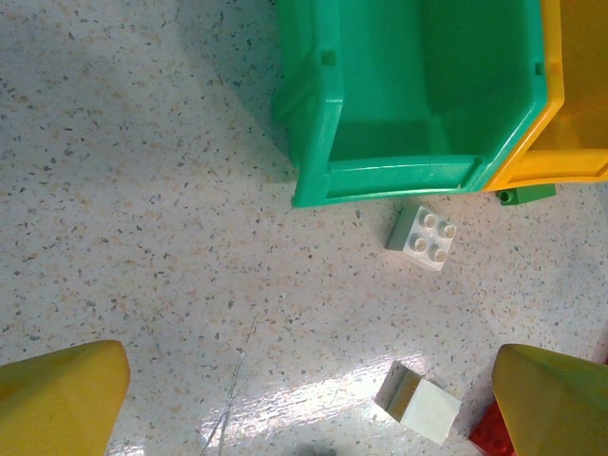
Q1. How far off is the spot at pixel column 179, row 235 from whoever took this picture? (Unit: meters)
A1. 0.199m

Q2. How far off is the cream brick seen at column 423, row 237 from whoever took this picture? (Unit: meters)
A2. 0.228m

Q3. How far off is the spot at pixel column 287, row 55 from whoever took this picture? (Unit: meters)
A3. 0.211m

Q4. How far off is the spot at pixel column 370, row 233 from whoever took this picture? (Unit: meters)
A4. 0.238m

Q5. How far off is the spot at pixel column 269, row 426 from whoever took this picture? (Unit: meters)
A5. 0.215m

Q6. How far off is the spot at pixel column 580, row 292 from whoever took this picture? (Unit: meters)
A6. 0.302m

